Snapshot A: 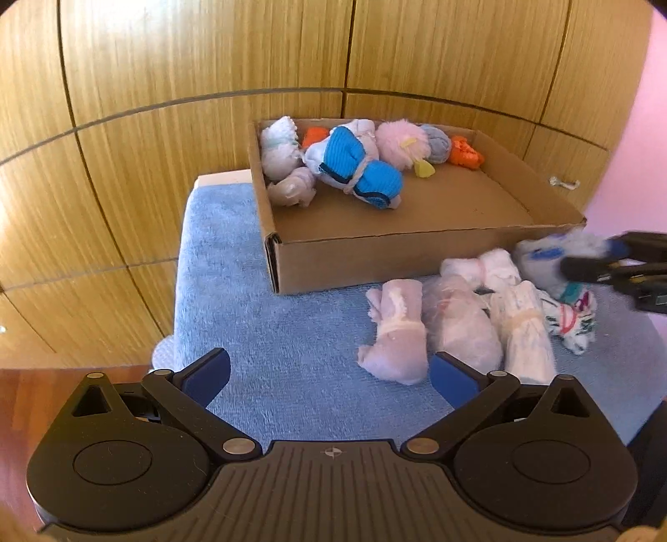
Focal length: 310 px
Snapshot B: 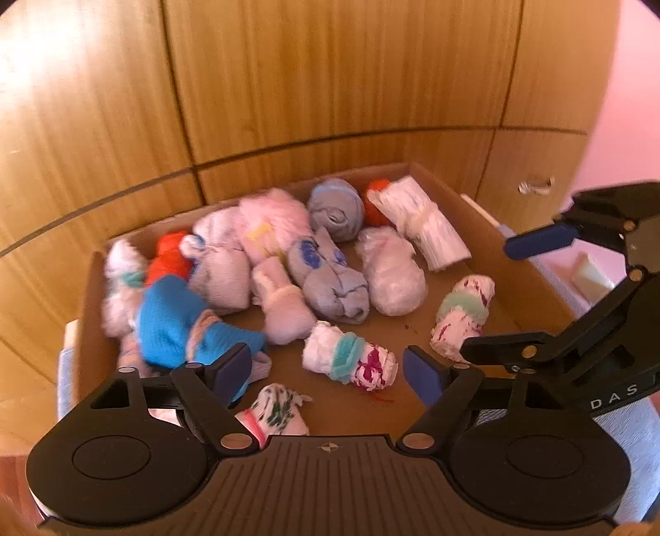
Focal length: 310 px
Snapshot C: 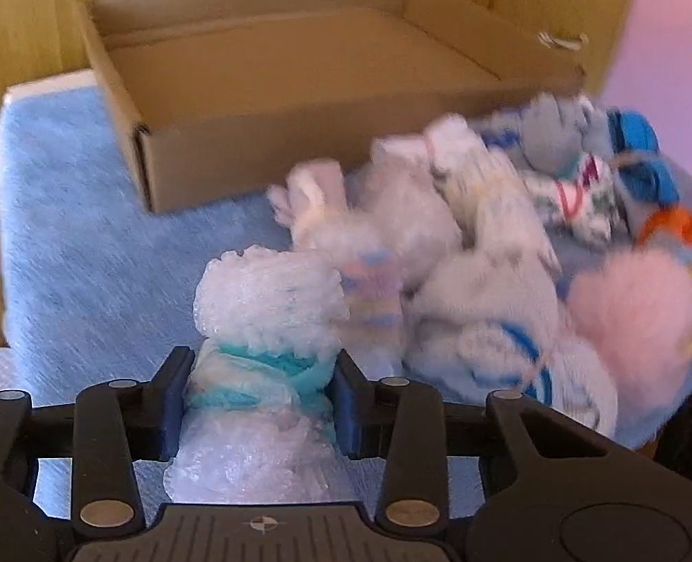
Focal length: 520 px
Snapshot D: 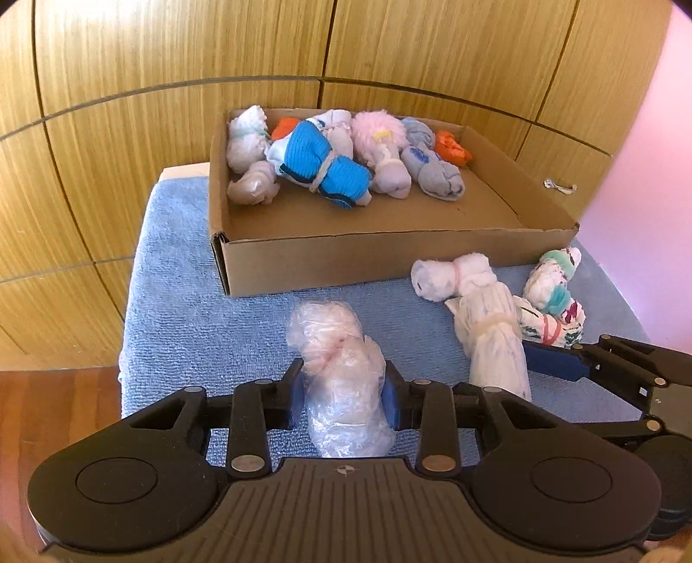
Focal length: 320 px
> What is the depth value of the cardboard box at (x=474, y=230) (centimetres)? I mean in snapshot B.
23.2 cm.
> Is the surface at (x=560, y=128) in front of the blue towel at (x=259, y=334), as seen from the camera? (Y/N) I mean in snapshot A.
N.
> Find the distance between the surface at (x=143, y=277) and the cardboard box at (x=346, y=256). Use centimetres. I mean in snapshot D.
13.7 cm.
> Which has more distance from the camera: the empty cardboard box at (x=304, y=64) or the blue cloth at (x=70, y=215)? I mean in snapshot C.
The empty cardboard box.
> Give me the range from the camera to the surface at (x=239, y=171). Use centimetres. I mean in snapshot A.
31.5 cm.
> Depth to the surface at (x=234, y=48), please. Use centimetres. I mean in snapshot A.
24.2 cm.
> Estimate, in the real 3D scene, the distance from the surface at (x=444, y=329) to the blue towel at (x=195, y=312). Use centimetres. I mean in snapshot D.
15.7 cm.
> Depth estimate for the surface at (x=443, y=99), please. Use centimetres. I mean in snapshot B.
24.4 cm.
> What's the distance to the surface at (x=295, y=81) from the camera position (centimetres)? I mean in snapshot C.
34.3 cm.
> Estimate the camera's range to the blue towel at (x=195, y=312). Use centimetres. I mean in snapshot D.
17.8 cm.
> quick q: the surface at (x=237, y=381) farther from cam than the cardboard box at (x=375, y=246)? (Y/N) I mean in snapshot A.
N.
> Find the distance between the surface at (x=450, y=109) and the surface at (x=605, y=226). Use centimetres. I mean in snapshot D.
52.3 cm.
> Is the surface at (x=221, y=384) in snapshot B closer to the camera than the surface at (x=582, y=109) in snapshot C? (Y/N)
Y.
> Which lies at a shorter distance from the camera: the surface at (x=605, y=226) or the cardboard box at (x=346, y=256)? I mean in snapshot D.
The cardboard box at (x=346, y=256).
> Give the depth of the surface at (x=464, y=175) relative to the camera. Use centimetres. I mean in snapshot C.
24.3 cm.
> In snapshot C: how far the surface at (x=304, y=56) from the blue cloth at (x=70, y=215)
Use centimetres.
22.9 cm.
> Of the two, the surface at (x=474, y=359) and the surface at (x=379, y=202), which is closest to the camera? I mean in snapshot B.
The surface at (x=474, y=359).
